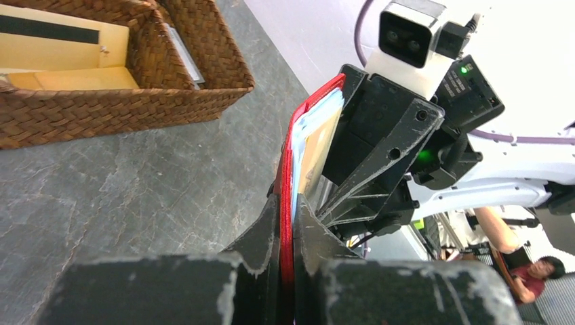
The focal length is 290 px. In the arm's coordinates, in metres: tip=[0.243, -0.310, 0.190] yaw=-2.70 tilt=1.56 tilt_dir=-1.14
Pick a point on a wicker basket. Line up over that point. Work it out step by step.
Wicker basket: at (45, 116)
Where the gripper would land: (129, 276)
Gap right in the picture ≈ -0.107 m
Gap up in the picture ≈ 0.073 m
Picture right, in the arm's axes = (cos(yaw), sin(yaw)) = (cos(-2.70), sin(-2.70)) = (-0.904, -0.427)
Picture up, in the arm's axes = (-sin(yaw), cos(yaw)) = (0.427, -0.904)
Move = gap right × picture right + gap up × picture up = -0.107 × (-0.904, -0.427) + 0.073 × (0.427, -0.904) = (0.128, -0.020) m
Goal = tip + move = (0.243, -0.310) + (0.128, -0.020) = (0.371, -0.330) m
Distance to move = √(0.128² + (-0.020)²) = 0.130 m
Lined up to begin with (within 0.02 m)? 0.130 ≥ 0.02, so no
